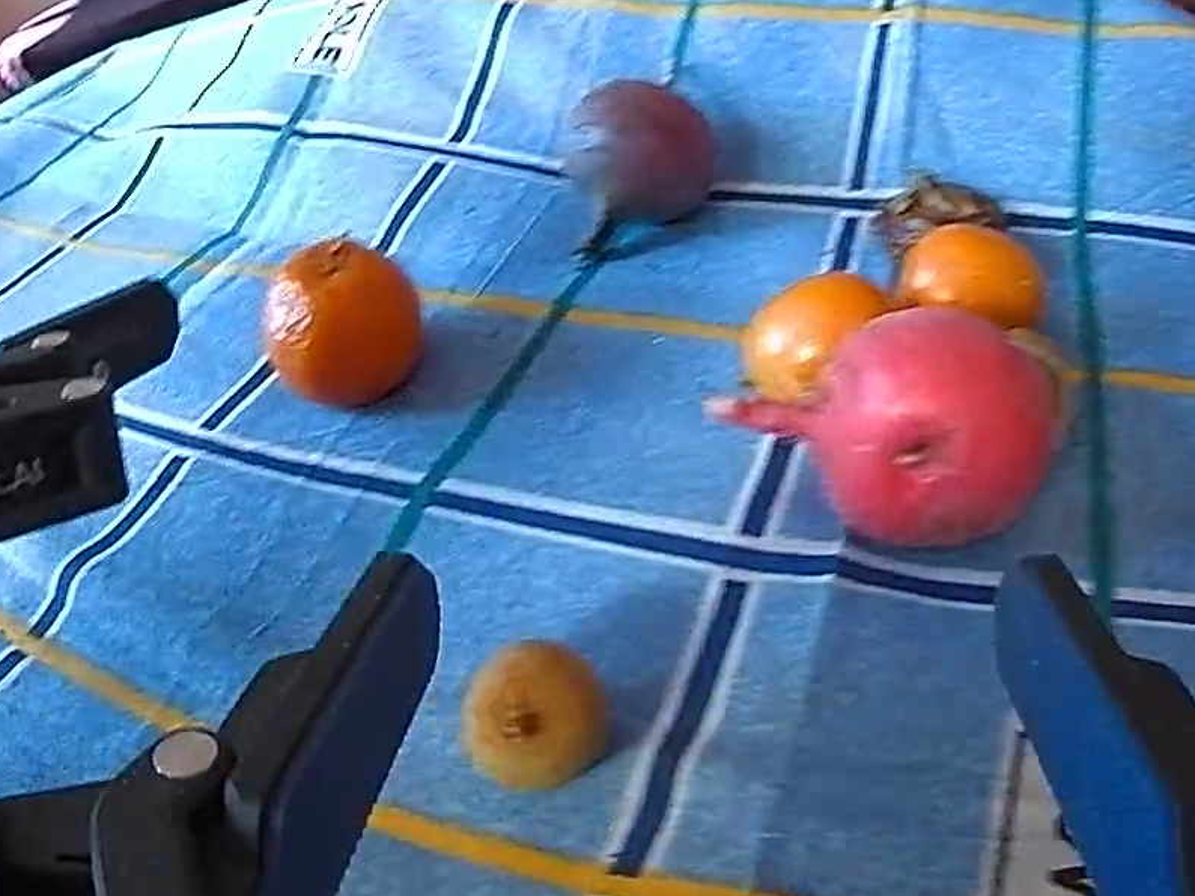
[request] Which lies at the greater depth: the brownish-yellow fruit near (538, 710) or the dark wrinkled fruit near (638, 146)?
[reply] dark wrinkled fruit
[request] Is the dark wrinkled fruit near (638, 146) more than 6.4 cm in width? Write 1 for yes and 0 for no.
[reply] 0
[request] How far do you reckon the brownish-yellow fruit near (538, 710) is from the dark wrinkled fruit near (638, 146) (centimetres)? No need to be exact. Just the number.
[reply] 19
